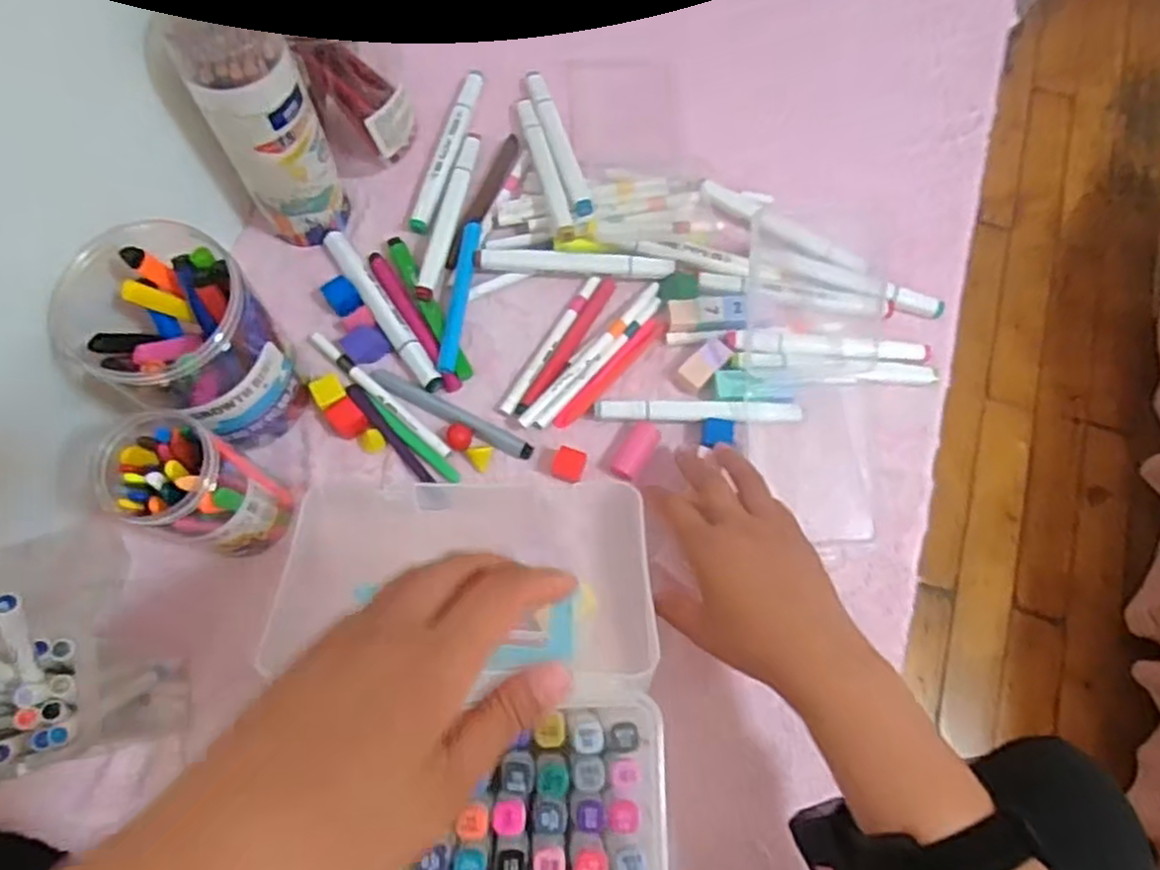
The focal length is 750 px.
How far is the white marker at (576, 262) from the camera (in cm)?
55.2
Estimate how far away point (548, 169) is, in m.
0.572
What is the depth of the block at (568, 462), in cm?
51.7
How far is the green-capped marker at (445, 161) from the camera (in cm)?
59.8
